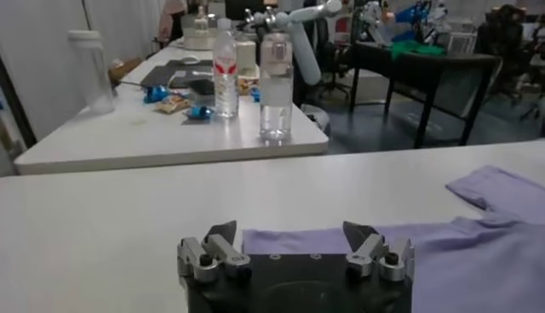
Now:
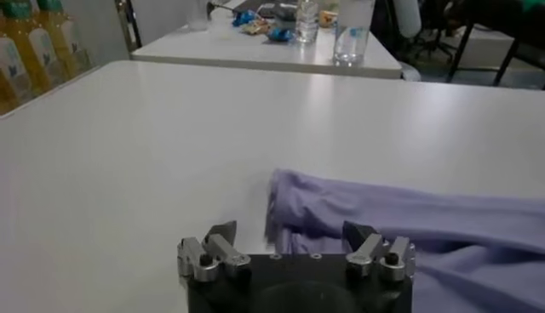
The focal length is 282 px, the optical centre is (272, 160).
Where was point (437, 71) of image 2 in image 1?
[338, 107]
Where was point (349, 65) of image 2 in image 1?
[279, 143]
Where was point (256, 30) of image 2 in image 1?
[173, 108]
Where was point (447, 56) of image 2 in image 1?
[344, 94]
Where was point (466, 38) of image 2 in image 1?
[356, 80]
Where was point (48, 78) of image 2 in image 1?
out of view
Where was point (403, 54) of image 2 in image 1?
[309, 96]
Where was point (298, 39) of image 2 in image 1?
[220, 114]
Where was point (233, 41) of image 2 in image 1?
[148, 124]
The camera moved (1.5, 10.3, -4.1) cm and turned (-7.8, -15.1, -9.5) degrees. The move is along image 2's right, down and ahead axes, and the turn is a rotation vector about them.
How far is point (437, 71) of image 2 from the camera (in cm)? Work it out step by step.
Same point in image 1: (338, 107)
Lens distortion: small
Without the rotation = (338, 107) rotated by (7.8, 15.1, 9.5) degrees = (441, 78)
Parallax in y = 78 - 71 = 7 px, too small to triangulate
Depth ≈ 299.3 cm
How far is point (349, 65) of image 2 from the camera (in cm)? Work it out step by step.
Same point in image 1: (279, 143)
Lens distortion: small
Without the rotation = (279, 143) rotated by (7.8, 15.1, 9.5) degrees = (363, 110)
Parallax in y = 110 - 65 = 45 px
Pixels from centre = 110 - 160 = -50 px
Depth = (focal length × move down - pixels from centre × move ahead) / parallax = (282 × 10.3 - (-50) × (-4.1)) / 45 = (2904.6 - 205) / 45 = 2699.6 / 45 = 60.0 cm
